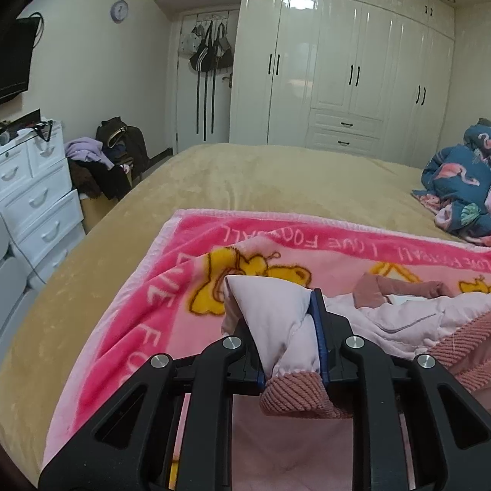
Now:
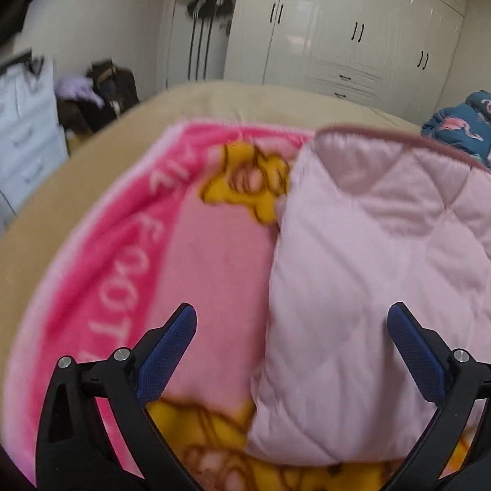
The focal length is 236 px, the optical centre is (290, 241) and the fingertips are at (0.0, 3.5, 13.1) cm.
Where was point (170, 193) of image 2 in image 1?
[165, 302]
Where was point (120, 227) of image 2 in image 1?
[128, 335]
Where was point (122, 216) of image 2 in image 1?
[128, 325]
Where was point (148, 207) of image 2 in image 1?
[148, 316]
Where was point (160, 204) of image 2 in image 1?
[157, 312]
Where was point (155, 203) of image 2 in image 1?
[153, 312]
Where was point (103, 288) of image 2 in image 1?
[120, 381]
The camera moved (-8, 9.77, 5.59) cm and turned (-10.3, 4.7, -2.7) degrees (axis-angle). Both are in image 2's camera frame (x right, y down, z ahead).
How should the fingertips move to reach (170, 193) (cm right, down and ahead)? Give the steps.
Same point in image 1: (165, 302)
Lens distortion: too large to triangulate
Depth by eye ≈ 28.7 cm
Right of the camera ≈ -16.4 cm
Down from the camera ≈ -6.6 cm
From the fingertips = (right, down, depth) − fingertips = (-16.4, -6.6, 28.7) − (0.0, 3.5, 13.1) = (-16.4, -10.1, 15.6) cm
Would closing now pinch that exact spot? no
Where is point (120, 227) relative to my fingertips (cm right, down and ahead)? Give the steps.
Same point in image 1: (128, 335)
Lens distortion: too large to triangulate
Depth by eye ≈ 22.0 cm
Right of the camera ≈ -19.7 cm
Down from the camera ≈ -1.6 cm
From the fingertips = (right, down, depth) − fingertips = (-19.7, -1.6, 22.0) − (0.0, 3.5, 13.1) = (-19.7, -5.1, 8.9) cm
Would closing now pinch that exact spot? no
